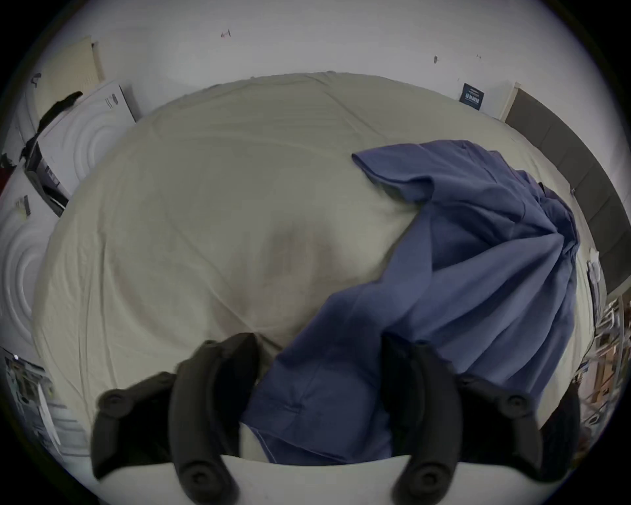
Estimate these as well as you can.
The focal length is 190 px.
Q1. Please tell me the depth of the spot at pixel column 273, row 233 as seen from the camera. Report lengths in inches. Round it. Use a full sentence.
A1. Measured from the camera, the spot at pixel column 273, row 233 is 5 inches away.

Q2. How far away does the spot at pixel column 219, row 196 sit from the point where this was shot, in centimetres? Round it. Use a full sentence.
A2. In camera coordinates, the spot at pixel column 219, row 196 has a depth of 14 centimetres.

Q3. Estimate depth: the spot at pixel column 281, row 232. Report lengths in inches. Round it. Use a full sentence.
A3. The camera sees the spot at pixel column 281, row 232 at a depth of 5 inches.

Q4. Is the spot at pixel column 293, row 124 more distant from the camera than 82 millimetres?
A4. Yes

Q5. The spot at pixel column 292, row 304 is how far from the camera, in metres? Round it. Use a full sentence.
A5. From the viewpoint of this photo, the spot at pixel column 292, row 304 is 0.10 metres away.

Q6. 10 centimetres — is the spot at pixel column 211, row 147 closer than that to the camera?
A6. No

